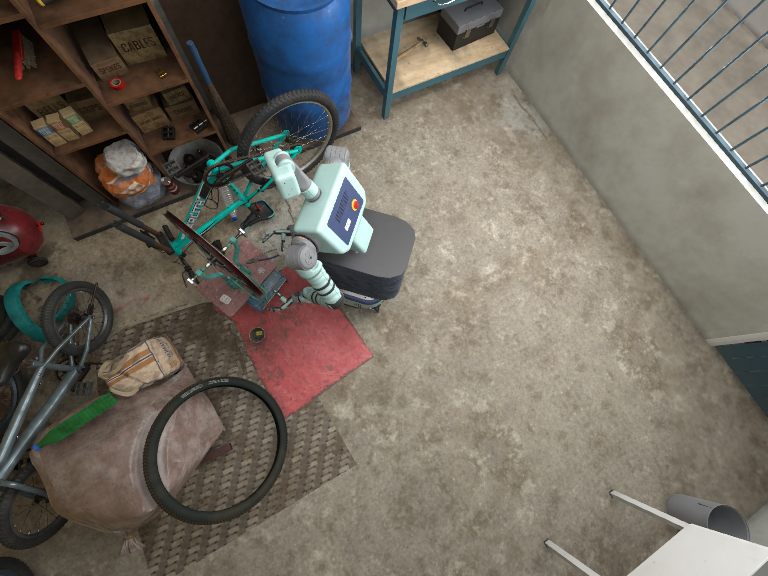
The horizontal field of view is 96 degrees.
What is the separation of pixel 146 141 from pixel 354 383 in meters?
1.874

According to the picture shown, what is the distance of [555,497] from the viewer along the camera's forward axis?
2.047m

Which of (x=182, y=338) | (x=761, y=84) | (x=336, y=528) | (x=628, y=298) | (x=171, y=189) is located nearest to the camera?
(x=336, y=528)

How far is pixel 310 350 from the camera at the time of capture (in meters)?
2.139

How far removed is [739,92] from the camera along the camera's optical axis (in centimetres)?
306.7

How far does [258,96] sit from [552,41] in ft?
6.873

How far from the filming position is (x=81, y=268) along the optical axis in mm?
2144

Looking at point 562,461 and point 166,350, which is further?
point 562,461

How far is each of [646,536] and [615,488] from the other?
0.293m

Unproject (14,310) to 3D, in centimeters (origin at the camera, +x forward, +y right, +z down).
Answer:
(186.5, -198.0, 12.1)

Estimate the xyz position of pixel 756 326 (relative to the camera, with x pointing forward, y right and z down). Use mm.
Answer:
(2087, 2233, 231)

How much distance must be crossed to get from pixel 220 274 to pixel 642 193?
2716mm

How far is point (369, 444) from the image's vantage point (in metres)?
2.030

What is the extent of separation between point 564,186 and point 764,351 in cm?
158.4

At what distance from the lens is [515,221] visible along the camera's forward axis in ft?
8.249

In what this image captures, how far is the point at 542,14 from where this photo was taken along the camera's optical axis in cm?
239.6

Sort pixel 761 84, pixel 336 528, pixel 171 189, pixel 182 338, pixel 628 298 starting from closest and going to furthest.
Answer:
pixel 336 528 < pixel 182 338 < pixel 171 189 < pixel 628 298 < pixel 761 84

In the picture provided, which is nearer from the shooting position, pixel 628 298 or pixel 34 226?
pixel 34 226

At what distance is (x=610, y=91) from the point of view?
2226mm

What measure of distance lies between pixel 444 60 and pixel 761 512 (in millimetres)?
3565

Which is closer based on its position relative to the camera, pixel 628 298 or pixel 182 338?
pixel 182 338

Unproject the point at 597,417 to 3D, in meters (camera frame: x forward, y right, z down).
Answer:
(2.194, 1.346, 0.816)

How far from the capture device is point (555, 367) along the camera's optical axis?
7.398 ft
